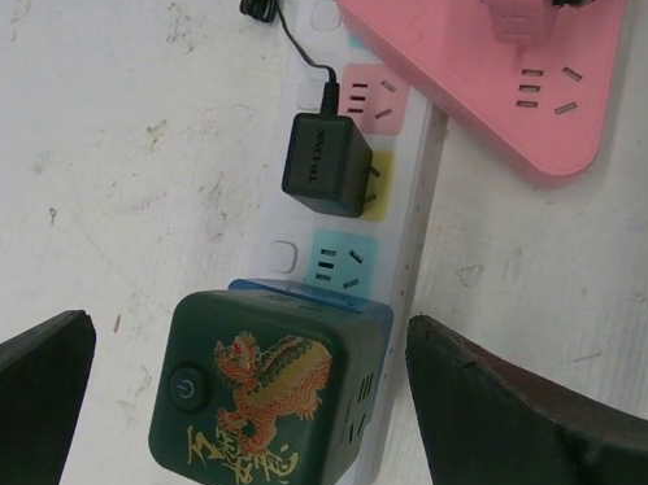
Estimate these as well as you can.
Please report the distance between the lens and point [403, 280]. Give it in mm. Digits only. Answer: 279
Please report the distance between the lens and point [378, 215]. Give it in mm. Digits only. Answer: 273
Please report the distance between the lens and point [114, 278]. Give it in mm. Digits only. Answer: 350
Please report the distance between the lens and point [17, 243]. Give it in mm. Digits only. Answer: 377
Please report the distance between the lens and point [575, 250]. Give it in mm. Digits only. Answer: 274
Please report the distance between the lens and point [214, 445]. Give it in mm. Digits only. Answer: 160
